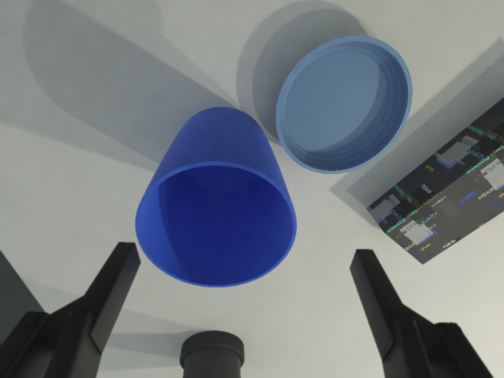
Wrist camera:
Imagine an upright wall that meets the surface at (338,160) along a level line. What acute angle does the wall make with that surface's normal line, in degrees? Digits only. 61
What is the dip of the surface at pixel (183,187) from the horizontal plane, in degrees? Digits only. 87
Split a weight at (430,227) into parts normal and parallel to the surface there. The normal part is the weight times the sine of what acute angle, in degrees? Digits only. 90
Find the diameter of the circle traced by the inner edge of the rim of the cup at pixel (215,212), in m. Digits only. 0.083
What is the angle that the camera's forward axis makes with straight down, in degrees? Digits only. 31
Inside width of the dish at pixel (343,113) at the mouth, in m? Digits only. 0.098
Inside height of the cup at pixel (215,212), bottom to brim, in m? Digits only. 0.106
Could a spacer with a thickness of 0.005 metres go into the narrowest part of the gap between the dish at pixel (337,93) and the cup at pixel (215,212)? Yes.
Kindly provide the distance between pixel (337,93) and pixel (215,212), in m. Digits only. 0.138
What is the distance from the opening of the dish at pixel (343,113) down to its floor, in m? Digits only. 0.017
